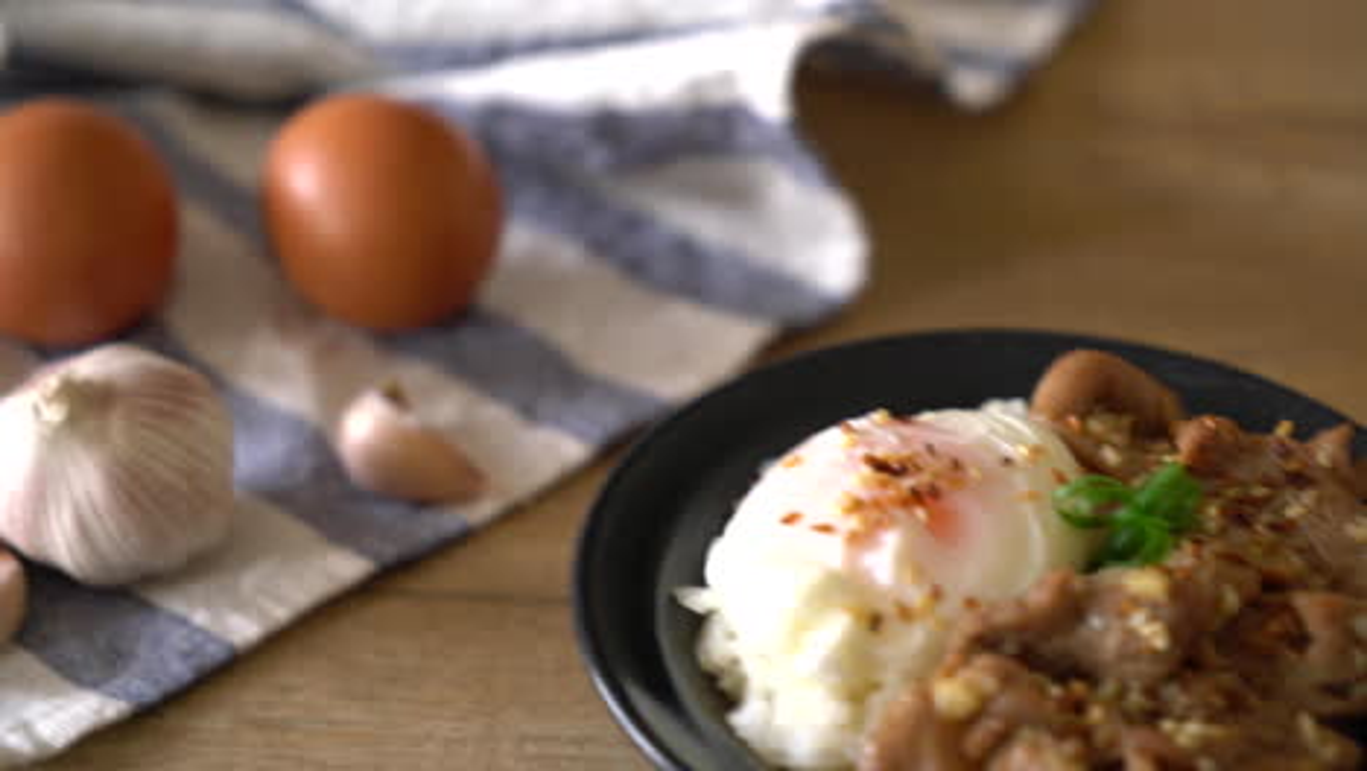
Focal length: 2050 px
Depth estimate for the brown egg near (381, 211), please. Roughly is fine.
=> 39 cm
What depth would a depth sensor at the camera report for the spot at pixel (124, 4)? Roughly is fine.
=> 45 cm
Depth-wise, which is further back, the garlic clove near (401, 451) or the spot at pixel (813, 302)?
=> The spot at pixel (813, 302)
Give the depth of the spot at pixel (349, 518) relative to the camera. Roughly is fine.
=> 36 cm
